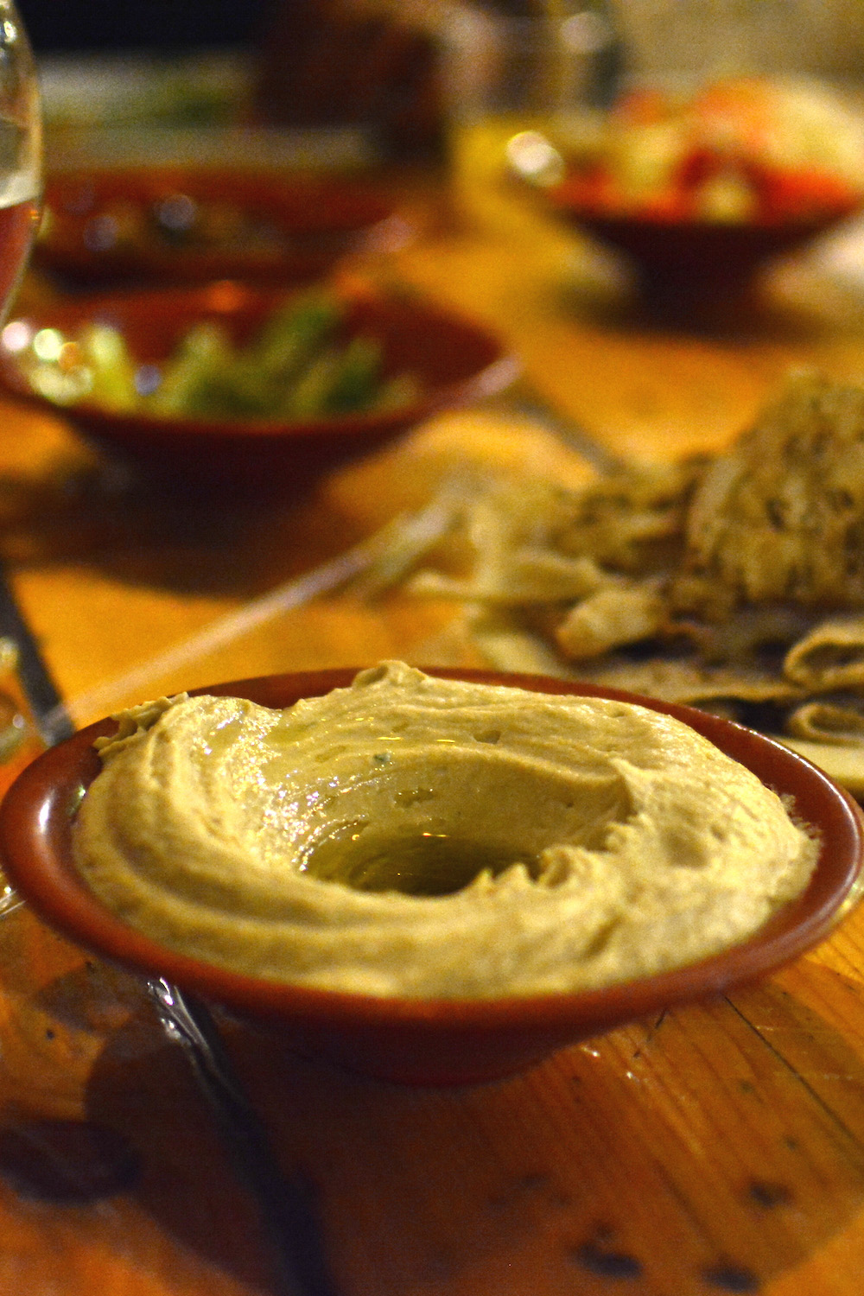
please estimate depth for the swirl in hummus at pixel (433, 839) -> about 39.2 cm
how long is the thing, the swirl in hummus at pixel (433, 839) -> about 13.2 cm
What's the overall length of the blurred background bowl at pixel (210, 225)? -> about 13.6 cm
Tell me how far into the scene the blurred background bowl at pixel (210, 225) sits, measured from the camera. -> about 76.0 cm
